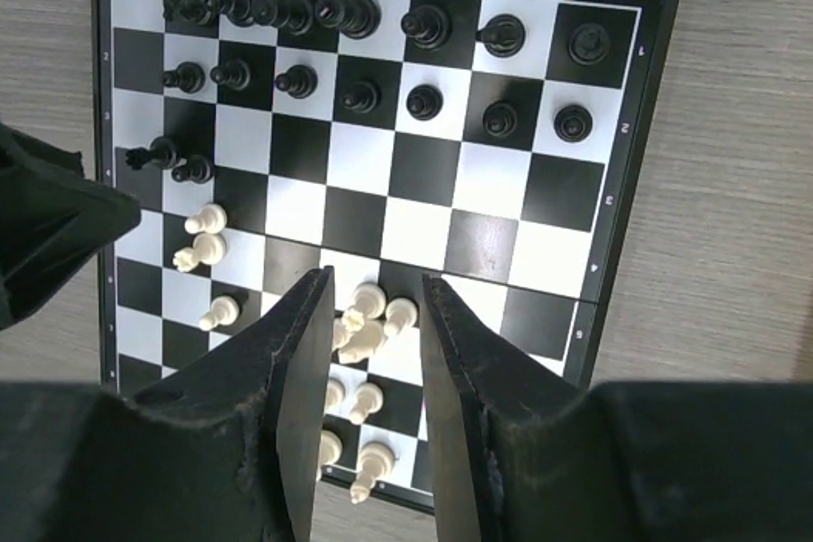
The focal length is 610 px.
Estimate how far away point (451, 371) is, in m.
0.09
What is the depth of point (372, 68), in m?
0.28
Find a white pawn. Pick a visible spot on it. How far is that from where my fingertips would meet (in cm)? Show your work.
Where the fingertips would meet: at (373, 288), depth ≈ 14.9 cm
White pawn: at (377, 462), depth ≈ 32.0 cm
Forward = object depth - fingertip depth = 32.0 - 14.9 = 17.1 cm
Right of the fingertips ≈ -0.1 cm
Down from the fingertips ≈ 11.3 cm
Distance = sqrt(forward^2 + right^2 + down^2) = sqrt(17.1^2 + (-0.1)^2 + 11.3^2) = 20.5 cm
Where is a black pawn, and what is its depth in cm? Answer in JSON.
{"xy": [298, 81], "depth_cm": 27.7}
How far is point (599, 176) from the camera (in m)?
0.26
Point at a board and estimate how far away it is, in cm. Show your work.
Location: (387, 196)
Opposite edges: (97, 162), (633, 188)
Apparent size = sqrt((633 - 97)^2 + (188 - 162)^2) = 537 px
Actual size ≈ 27.8 cm
Distance from the camera = focal length * actual size / apparent size = 610 * 27.8 / 537 = 31.6 cm
